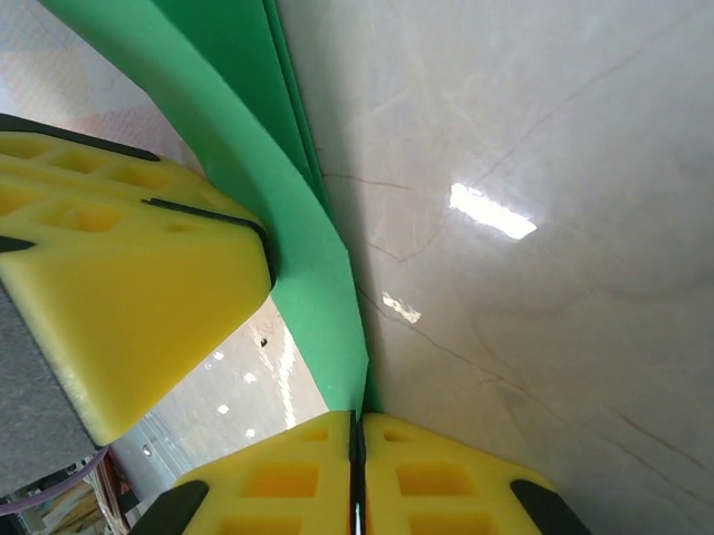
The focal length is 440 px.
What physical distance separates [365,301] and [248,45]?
4.4cm

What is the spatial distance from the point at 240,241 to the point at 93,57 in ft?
0.267

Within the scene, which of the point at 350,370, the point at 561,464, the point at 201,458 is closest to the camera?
the point at 561,464

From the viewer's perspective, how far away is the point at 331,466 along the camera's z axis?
2.64 inches

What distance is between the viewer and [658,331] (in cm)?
4.4

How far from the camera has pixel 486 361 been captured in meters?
0.063

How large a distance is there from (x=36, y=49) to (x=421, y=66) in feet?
0.513

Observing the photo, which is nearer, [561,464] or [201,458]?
[561,464]

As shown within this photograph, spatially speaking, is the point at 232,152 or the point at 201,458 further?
the point at 201,458

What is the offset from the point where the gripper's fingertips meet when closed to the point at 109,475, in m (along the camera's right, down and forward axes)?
(-0.351, 0.263, 0.534)

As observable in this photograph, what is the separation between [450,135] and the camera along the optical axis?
0.052 m

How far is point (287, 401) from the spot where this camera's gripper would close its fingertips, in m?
0.033

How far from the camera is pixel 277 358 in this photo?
11.3cm

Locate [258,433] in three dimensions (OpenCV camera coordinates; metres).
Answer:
(-0.032, 0.056, 0.148)

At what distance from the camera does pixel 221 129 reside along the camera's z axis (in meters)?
0.074

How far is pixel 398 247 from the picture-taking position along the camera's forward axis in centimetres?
6.6

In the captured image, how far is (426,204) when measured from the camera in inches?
2.31

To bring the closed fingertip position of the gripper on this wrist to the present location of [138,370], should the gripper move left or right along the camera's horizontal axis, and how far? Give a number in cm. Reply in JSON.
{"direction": "left", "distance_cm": 3.5}

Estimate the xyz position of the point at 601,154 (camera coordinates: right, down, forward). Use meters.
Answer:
(0.024, -0.011, 0.041)

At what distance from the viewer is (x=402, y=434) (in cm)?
7.8

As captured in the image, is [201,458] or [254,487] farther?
[201,458]

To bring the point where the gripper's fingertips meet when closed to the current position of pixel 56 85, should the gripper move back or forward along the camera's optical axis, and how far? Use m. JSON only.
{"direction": "forward", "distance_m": 0.054}

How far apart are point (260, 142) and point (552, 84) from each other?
42 millimetres

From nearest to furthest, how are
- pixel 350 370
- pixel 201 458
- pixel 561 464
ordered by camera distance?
pixel 561 464 < pixel 350 370 < pixel 201 458

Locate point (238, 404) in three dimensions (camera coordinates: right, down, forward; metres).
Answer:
(-0.039, 0.047, 0.151)

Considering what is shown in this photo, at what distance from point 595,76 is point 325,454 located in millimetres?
63

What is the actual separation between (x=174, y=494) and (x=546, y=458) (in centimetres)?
5.3
